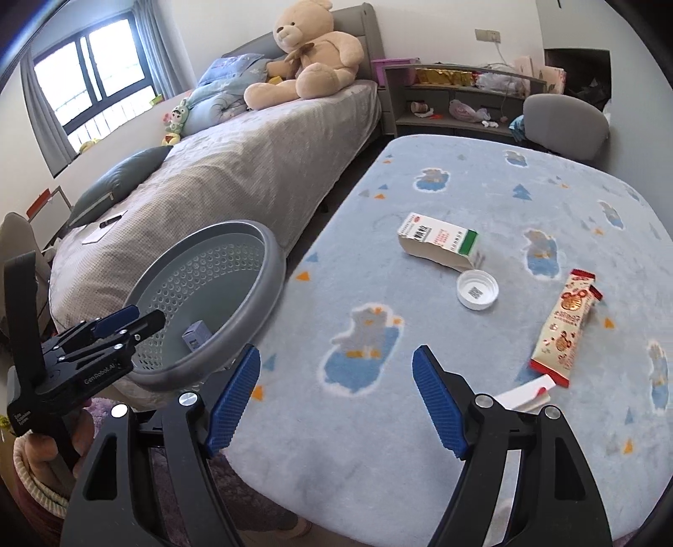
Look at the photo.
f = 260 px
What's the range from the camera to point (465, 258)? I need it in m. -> 0.22 meters.
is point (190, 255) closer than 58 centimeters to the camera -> Yes
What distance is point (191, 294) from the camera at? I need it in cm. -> Looks like 40 centimeters.
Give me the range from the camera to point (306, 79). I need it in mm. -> Close to 887 millimeters.
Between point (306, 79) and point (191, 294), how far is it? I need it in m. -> I get 1.05 meters.
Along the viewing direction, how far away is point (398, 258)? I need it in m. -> 0.27 meters.
